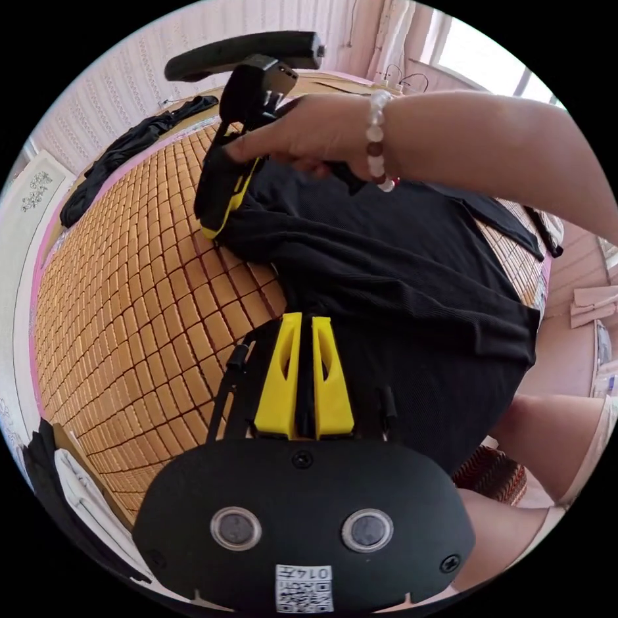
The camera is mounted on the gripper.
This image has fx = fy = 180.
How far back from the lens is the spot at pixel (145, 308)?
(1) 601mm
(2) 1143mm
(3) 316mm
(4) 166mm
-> (4) 166mm
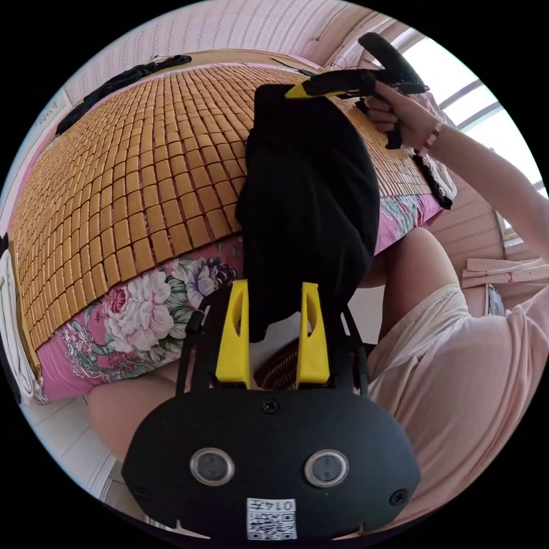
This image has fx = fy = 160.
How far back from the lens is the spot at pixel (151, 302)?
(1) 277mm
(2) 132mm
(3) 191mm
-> (2) 132mm
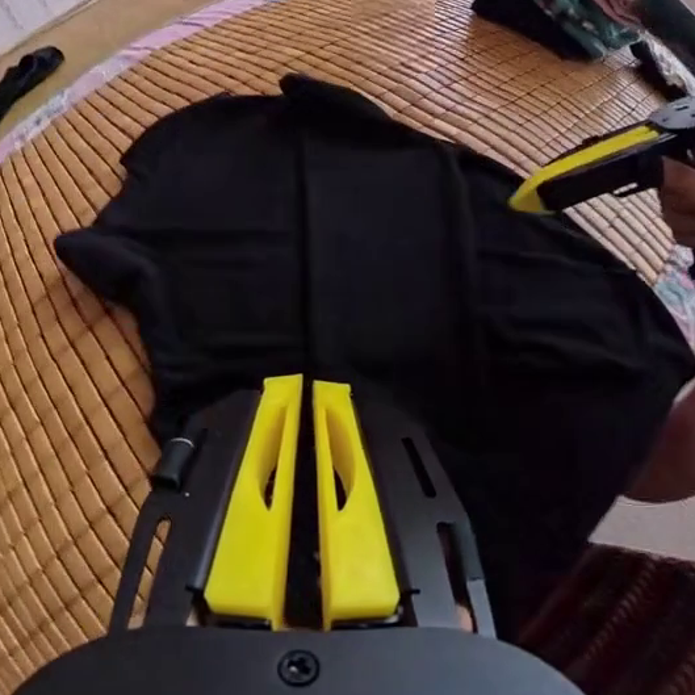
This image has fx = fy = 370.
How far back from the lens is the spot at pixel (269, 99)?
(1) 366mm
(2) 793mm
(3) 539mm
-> (1) 366mm
